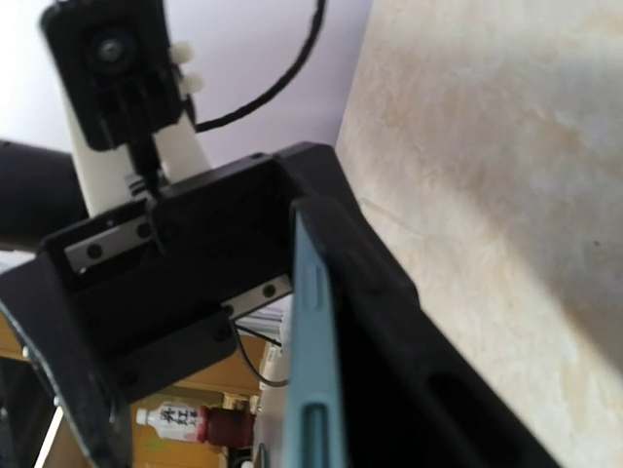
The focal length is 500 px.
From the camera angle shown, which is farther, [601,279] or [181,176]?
[181,176]

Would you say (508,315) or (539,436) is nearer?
(539,436)

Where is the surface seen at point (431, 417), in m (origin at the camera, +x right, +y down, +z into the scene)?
(0.017, 0.025, 0.064)

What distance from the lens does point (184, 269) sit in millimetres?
177

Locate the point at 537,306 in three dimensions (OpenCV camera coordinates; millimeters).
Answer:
(97, 30, 197)

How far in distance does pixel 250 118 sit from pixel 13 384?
5.502 meters

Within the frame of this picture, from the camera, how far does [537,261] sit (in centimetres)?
20.2

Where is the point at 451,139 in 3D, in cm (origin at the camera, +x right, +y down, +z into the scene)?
(9.2, -6.0, 30.6)

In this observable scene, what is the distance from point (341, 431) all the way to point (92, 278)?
0.143 meters

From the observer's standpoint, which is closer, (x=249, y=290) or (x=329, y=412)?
(x=329, y=412)

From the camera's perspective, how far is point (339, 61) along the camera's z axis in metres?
0.643

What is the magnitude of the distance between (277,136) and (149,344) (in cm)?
54.4

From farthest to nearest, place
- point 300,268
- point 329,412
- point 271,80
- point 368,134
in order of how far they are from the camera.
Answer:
point 271,80
point 368,134
point 300,268
point 329,412

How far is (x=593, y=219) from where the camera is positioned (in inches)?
6.75

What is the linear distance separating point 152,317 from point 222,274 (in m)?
0.030

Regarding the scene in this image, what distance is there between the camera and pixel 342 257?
10.3cm

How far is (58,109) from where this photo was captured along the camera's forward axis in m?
0.620

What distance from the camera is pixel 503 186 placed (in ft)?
0.781

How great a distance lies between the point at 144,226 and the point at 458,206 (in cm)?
18.2

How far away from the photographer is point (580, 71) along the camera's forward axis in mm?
186

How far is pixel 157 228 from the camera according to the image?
0.166 m

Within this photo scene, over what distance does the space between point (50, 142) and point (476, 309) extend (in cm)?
62.7

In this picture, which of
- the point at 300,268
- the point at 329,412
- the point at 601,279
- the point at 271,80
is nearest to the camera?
the point at 329,412
